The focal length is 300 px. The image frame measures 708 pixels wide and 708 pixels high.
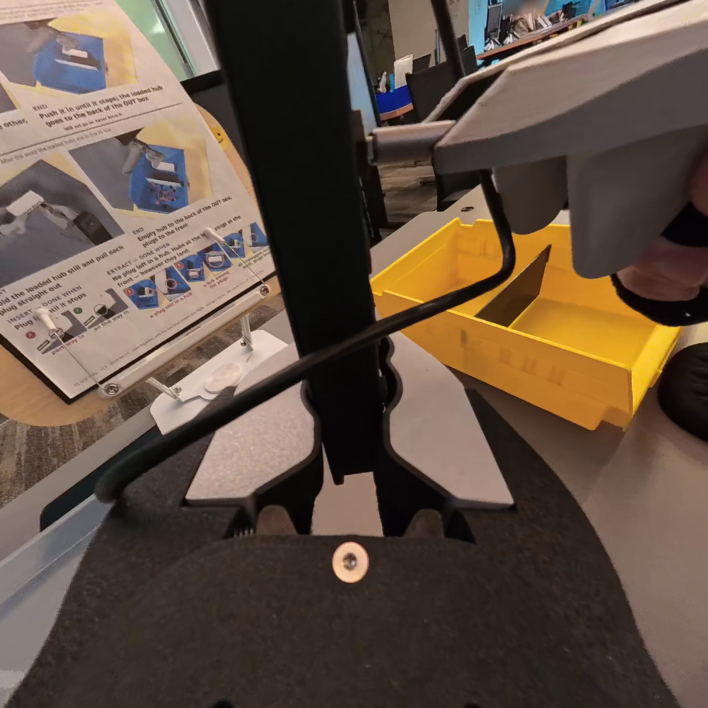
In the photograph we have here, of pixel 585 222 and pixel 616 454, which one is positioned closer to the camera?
pixel 585 222

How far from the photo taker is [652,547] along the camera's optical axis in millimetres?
215

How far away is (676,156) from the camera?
0.232ft

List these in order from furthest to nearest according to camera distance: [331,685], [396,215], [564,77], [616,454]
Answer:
[396,215] > [616,454] > [564,77] > [331,685]

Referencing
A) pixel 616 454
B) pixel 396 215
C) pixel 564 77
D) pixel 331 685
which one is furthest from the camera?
pixel 396 215

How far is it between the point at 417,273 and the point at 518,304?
145 millimetres

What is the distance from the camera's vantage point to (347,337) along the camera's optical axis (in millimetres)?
76

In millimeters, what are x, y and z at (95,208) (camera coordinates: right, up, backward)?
(-256, 144, -294)

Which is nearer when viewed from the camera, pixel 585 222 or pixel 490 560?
pixel 490 560

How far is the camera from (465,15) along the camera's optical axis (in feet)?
15.35

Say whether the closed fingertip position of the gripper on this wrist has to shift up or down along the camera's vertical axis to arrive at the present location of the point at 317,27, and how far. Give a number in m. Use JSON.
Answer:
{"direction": "up", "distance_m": 0.044}

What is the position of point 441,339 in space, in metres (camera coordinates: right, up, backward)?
(0.105, 0.017, -0.357)

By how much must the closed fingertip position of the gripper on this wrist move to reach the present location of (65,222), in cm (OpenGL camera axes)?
(-27.4, 11.7, -13.9)

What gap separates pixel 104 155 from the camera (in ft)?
0.97

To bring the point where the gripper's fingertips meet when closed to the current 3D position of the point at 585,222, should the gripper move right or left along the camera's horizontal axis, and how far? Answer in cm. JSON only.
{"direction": "right", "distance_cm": 6.4}

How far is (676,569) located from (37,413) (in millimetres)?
535

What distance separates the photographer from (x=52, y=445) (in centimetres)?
168.5

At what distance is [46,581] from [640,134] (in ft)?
1.77

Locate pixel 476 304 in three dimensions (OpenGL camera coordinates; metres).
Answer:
(0.192, 0.078, -0.464)

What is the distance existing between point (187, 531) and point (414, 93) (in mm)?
1409

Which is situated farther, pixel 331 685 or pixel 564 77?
pixel 564 77

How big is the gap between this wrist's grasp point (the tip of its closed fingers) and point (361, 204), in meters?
0.09

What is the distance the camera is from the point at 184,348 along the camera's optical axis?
328mm

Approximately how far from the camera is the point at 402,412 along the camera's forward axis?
0.277 feet

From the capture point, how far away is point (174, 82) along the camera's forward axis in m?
0.33

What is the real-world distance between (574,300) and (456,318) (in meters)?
0.22

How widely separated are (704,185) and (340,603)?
0.12 metres
